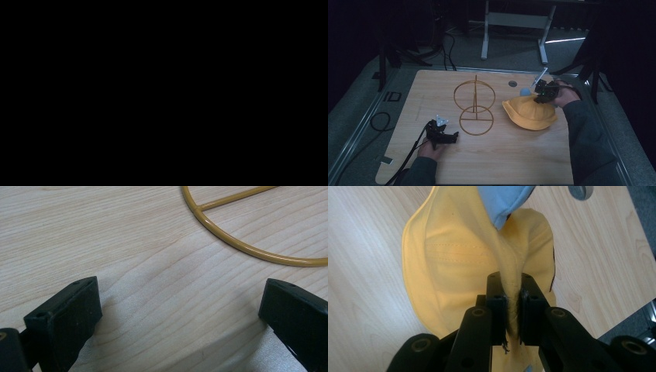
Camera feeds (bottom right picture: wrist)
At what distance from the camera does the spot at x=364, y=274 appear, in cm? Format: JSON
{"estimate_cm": 22.2}

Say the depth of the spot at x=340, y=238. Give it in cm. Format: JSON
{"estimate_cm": 21.5}

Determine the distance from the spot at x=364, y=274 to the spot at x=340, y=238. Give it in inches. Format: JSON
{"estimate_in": 2.1}

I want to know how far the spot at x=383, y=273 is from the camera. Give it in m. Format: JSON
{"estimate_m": 0.227}

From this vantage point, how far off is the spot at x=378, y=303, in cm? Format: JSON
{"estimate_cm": 22.7}

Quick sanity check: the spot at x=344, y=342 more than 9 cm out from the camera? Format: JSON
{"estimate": true}

